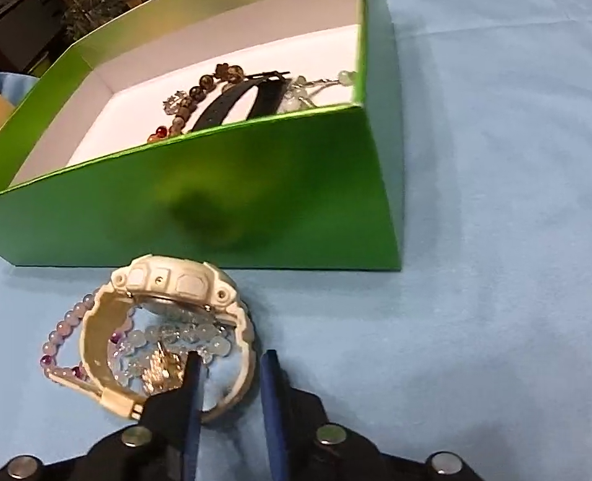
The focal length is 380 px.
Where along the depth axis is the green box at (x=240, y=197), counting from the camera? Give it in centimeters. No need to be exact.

11 cm

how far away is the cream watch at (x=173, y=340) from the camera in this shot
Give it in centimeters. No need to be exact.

14 cm

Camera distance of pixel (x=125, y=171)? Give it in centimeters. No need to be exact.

11 cm

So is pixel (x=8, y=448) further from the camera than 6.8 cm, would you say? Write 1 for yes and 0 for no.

1

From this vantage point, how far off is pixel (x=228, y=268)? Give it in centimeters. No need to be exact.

16 cm

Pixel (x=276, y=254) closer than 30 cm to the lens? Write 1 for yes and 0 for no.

1

